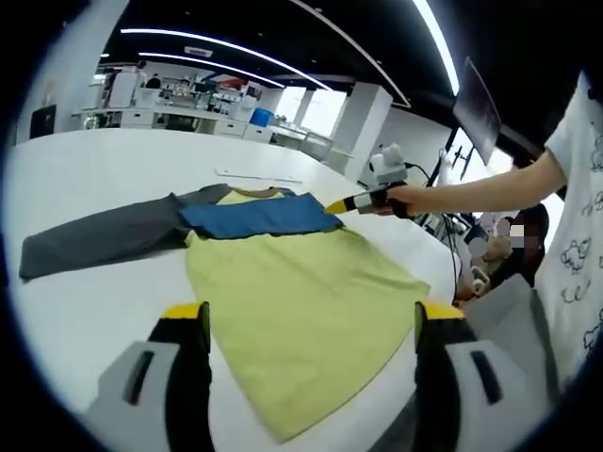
depth excess of the point at 180,121 over the point at 252,181 (centimetres) ... 184
lens-to-point at 395,155 distance (centimetres) ... 36
the point at 358,340 observed depth (centimetres) ... 20
greater camera distance (the point at 431,328, the point at 330,125) ... point at 330,125
Distance (the point at 431,328, the point at 330,125) (centimetres) ... 598
